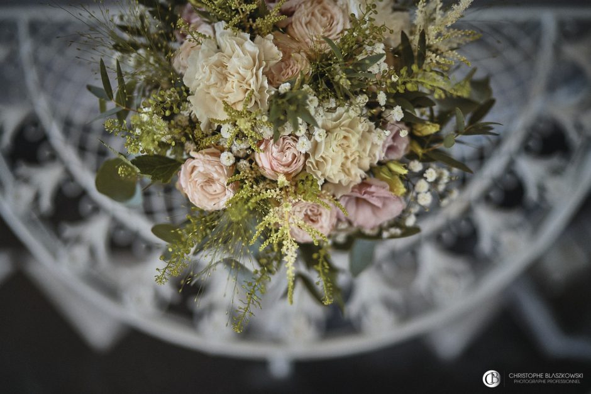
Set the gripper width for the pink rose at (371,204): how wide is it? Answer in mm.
51 mm.

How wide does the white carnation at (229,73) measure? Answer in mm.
73 mm.

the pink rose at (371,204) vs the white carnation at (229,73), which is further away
The pink rose.

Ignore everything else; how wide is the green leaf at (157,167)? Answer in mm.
19 mm.

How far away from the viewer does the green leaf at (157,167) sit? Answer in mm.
340 mm.

